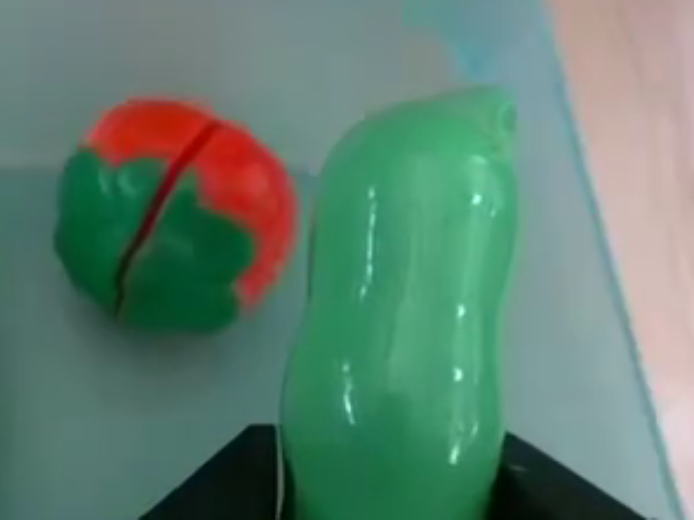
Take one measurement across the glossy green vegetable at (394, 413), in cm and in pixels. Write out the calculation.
Physical span ~ 2.5 cm
Endpoints: (281, 408), (500, 418)
Span in pixels = sqrt((500 - 281)**2 + (418 - 408)**2) = 219 px
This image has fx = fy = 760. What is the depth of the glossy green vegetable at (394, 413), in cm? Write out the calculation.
Depth = focal length * physical span / span in pixels = 760 * 2.5 / 219 = 8.7 cm
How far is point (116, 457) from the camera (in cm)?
14.9
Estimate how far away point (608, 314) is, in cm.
19.8
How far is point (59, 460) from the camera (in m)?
0.146
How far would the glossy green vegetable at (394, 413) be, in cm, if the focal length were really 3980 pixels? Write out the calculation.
Depth = focal length * physical span / span in pixels = 3980 * 2.5 / 219 = 45.4 cm
